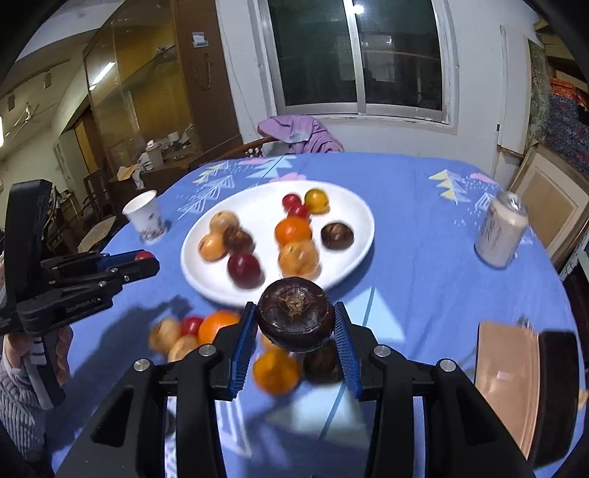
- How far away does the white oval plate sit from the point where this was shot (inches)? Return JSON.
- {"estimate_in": 14.7}
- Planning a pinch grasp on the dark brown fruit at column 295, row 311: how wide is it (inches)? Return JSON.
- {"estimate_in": 1.6}
